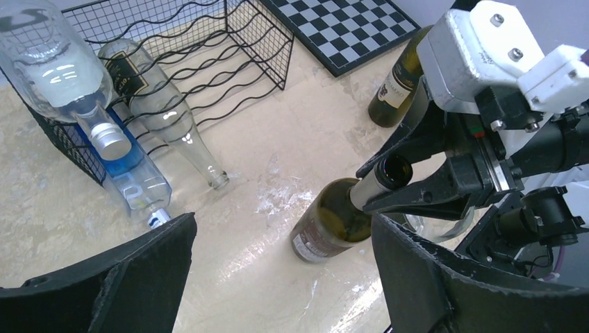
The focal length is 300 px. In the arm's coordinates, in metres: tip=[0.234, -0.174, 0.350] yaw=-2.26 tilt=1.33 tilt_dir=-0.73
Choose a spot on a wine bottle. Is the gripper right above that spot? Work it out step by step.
Wine bottle: pixel (334, 225)
Where the gripper would land: (250, 290)
Gap right in the picture ~ 0.074 m
Gap up in the picture ~ 0.047 m
Picture right, in the arm's axes = (cos(yaw), sin(yaw)) = (cos(-2.26), sin(-2.26)) = (-0.636, -0.772)
Picture up, in the arm's axes = (-sin(yaw), cos(yaw)) = (0.772, -0.636)
Move = gap right * picture right + gap up * picture up = 0.074 * (-0.636, -0.772) + 0.047 * (0.772, -0.636) = (-0.011, -0.087) m
Target = tip + move = (0.234, -0.174) + (-0.011, -0.087) = (0.223, -0.261) m
Length of the move = sqrt((-0.011)**2 + (-0.087)**2) = 0.088 m
Lined up (within 0.02 m)? 0.088 >= 0.02, so no
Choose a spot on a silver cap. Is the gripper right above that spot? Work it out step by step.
Silver cap: pixel (109, 140)
Where the gripper would land: (250, 290)
Gap right in the picture ~ -0.171 m
Gap up in the picture ~ 0.130 m
Picture right, in the arm's axes = (cos(yaw), sin(yaw)) = (cos(-2.26), sin(-2.26)) = (-0.636, -0.772)
Picture up, in the arm's axes = (-sin(yaw), cos(yaw)) = (0.772, -0.636)
Move = gap right * picture right + gap up * picture up = -0.171 * (-0.636, -0.772) + 0.130 * (0.772, -0.636) = (0.209, 0.049) m
Target = tip + move = (0.234, -0.174) + (0.209, 0.049) = (0.443, -0.125) m
Length of the move = sqrt(0.209**2 + 0.049**2) = 0.215 m
Lined up (within 0.02 m)? 0.215 >= 0.02, so no
